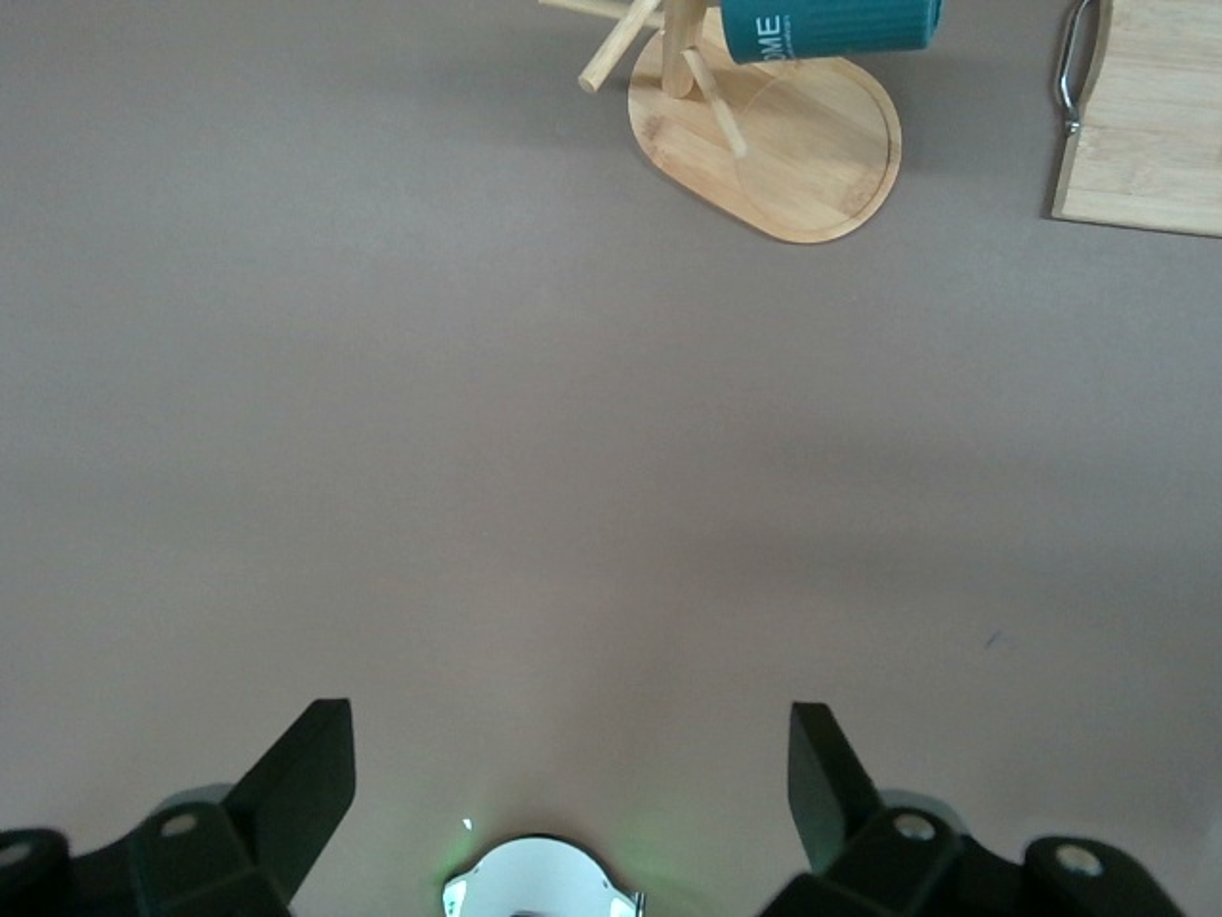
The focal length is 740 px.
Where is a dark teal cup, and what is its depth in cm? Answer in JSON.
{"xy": [766, 29], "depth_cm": 36.5}
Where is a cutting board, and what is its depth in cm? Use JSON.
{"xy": [1142, 161], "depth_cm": 56.0}
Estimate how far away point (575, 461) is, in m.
0.641
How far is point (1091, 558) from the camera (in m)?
0.642
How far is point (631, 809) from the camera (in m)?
0.711
